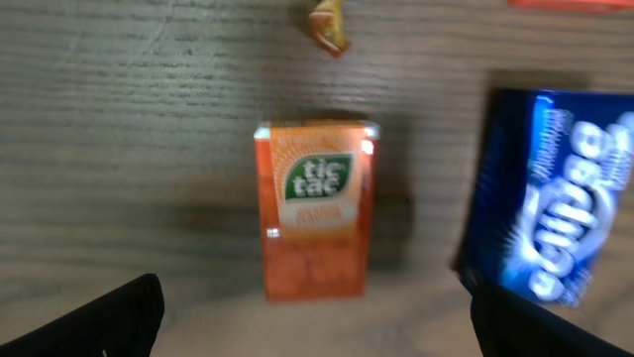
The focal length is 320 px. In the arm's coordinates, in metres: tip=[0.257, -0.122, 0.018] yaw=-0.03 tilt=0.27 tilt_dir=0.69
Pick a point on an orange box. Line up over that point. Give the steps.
Orange box: pixel (315, 209)
Spot straight below the gripper: (304, 271)
Gap right in the image ≈ 0.003 m
Gap up in the image ≈ 0.022 m
Image right, in the arm's axes = (cos(yaw), sin(yaw)) = (cos(-0.03), sin(-0.03)) = (1.000, -0.030)
Image up, in the arm's axes = (-sin(yaw), cos(yaw)) = (0.030, 1.000)
Move = gap right · image right + gap up · image up = 0.003 · (1.000, -0.030) + 0.022 · (0.030, 1.000) = (0.004, 0.022) m
Target = tip + move = (0.257, -0.122) + (0.004, 0.022) = (0.261, -0.100) m
Length of the move = √(0.004² + 0.022²) = 0.022 m
Lined up already (within 0.02 m)? 0.022 ≥ 0.02, so no
